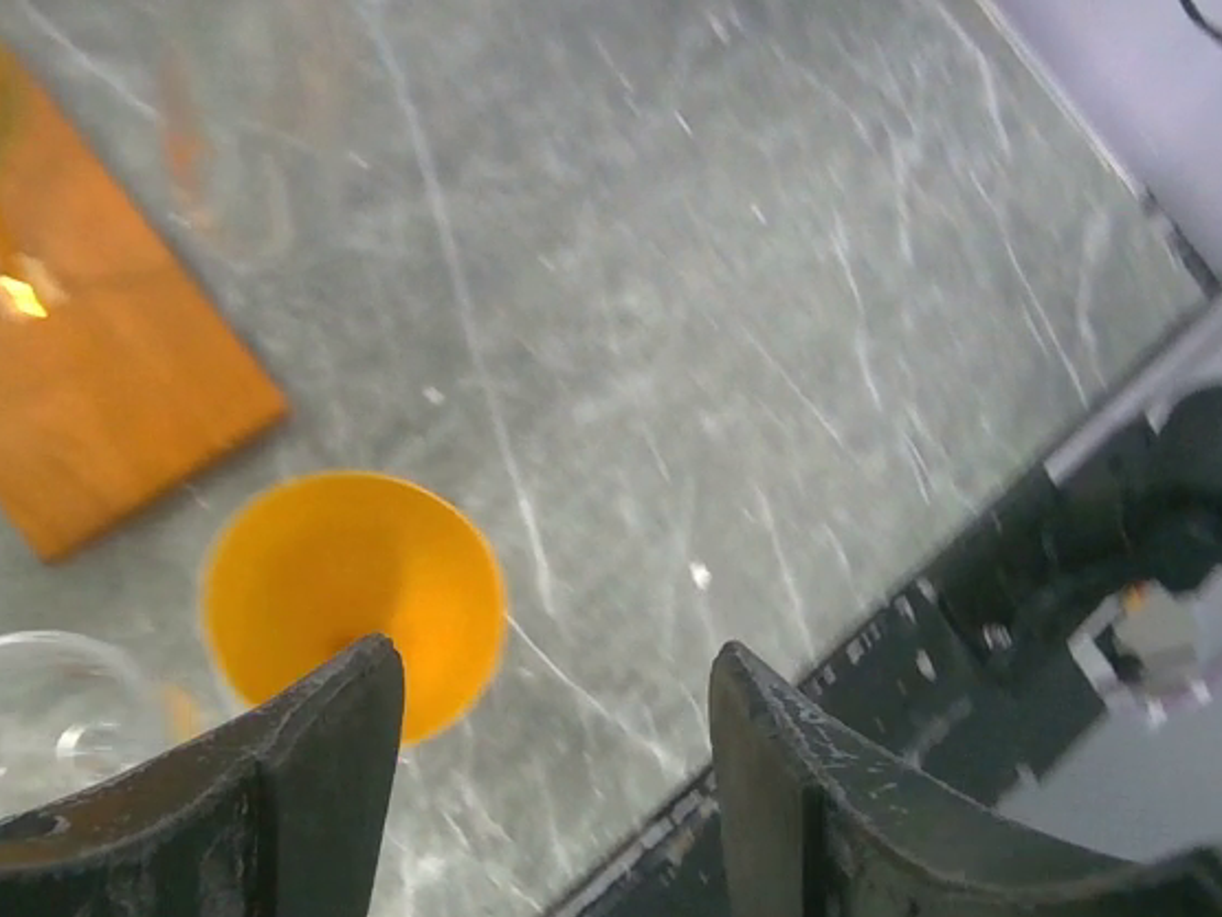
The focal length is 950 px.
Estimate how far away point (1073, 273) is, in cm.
60.3
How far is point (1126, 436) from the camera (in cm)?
58.1
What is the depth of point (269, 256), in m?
0.457
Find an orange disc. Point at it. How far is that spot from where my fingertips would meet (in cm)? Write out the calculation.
Where the fingertips would meet: at (554, 645), depth ≈ 14.9 cm
Orange disc: at (354, 588), depth ≈ 33.1 cm
Forward = object depth - fingertip depth = 33.1 - 14.9 = 18.2 cm
Right of the fingertips ≈ -7.7 cm
Down from the fingertips ≈ 0.2 cm
Total distance = sqrt(forward^2 + right^2 + down^2) = sqrt(18.2^2 + (-7.7)^2 + 0.2^2) = 19.8 cm
